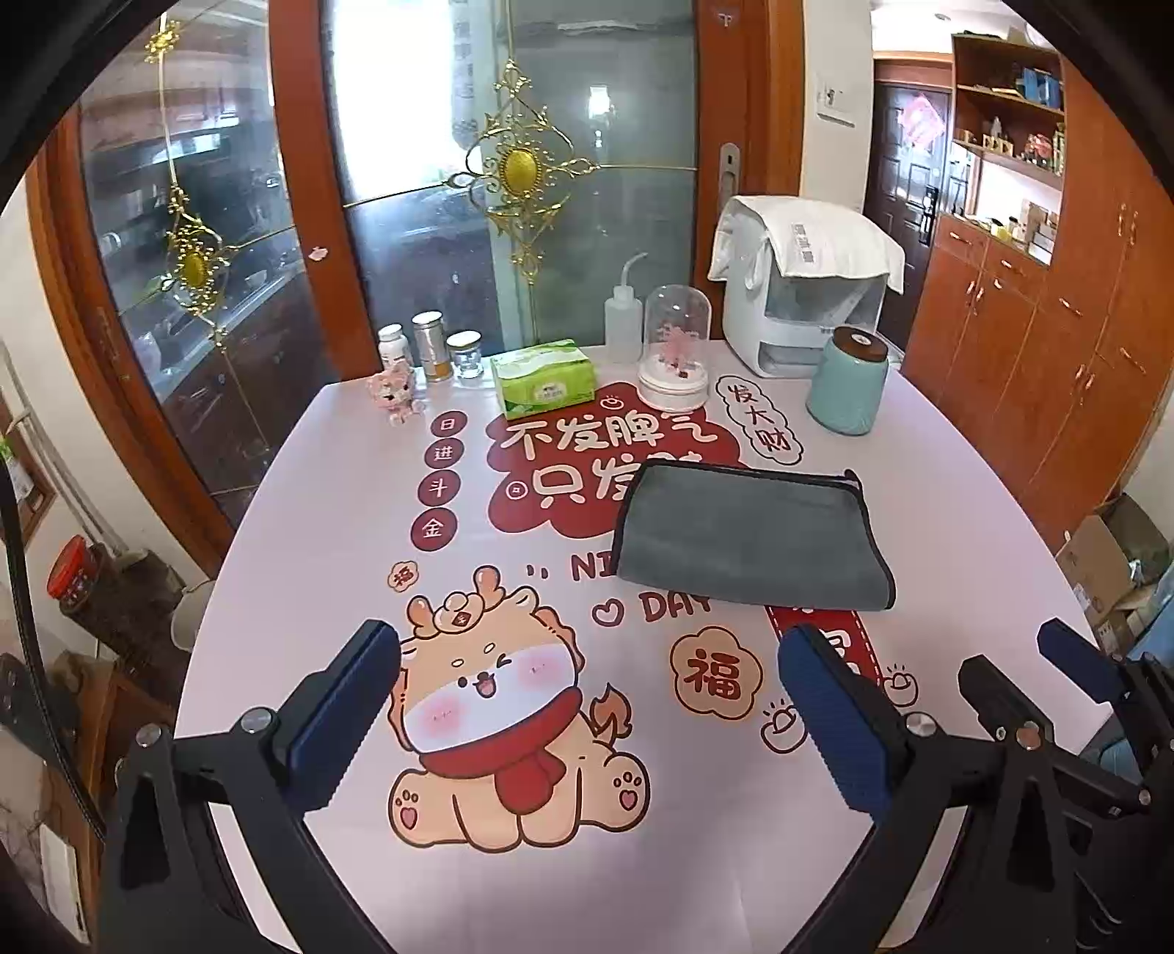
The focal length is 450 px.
<question>Using only one horizontal arrow key, which one, left or right, walks a crosshair from the mint canister at column 848, row 386 onto the squeeze bottle at column 624, row 320?</question>
<answer>Left.</answer>
<question>Would someone who claims the mint canister at column 848, row 386 lies right of the image centre be mistaken?</question>
<answer>No.</answer>
<question>Which side edge of the image is the pink figurine at column 397, row 393 not nearer to than the white appliance at column 800, row 287, right or left?</question>
<answer>Right.</answer>
